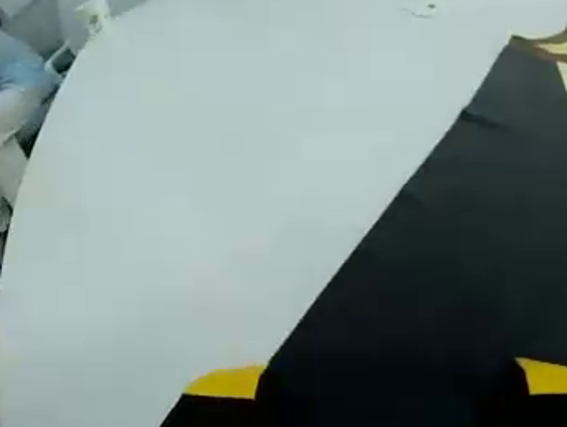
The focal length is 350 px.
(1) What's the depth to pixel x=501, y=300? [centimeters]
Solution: 12.1 centimeters from the camera.
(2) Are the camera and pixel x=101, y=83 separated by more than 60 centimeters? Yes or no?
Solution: no
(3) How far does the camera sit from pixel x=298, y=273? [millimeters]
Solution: About 156 millimeters.
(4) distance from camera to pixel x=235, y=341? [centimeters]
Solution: Its depth is about 14.3 centimeters.
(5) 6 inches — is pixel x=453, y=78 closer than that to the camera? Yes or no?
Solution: no
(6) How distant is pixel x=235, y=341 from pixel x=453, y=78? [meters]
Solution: I'd say 0.228 meters.
